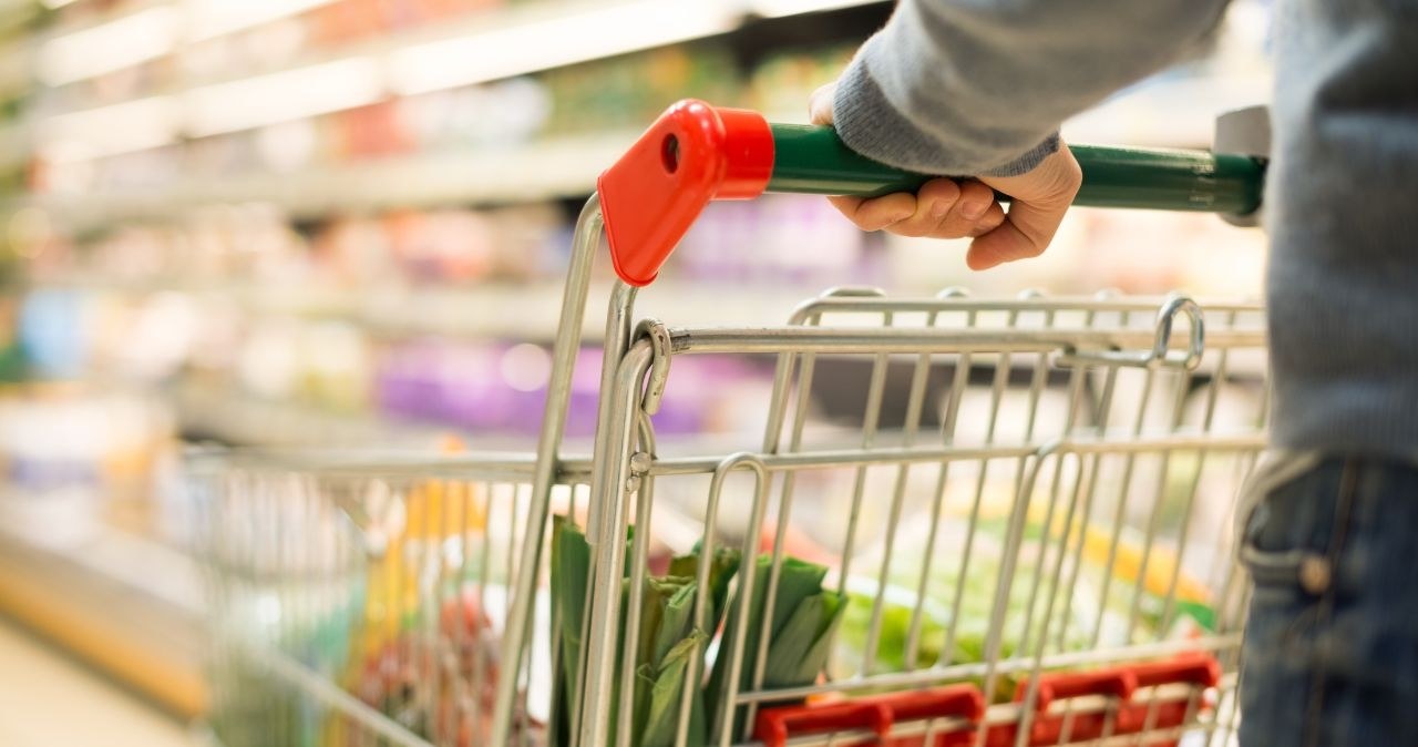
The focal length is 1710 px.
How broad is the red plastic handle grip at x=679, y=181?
approximately 4.0 cm

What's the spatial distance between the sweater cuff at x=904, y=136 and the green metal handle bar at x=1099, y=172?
approximately 15.6 cm

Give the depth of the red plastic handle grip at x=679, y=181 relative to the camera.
approximately 71.6 cm

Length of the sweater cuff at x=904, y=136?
approximately 8.6 cm

